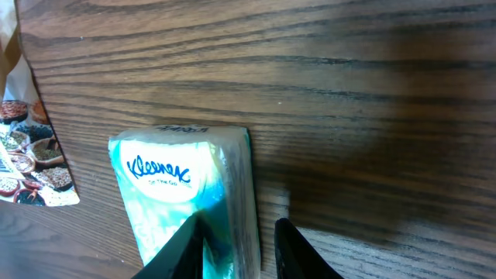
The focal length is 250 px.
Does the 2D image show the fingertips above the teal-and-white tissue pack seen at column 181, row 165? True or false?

False.

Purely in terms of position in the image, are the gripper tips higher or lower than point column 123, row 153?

Lower.

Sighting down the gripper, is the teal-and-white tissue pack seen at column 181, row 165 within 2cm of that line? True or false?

False.

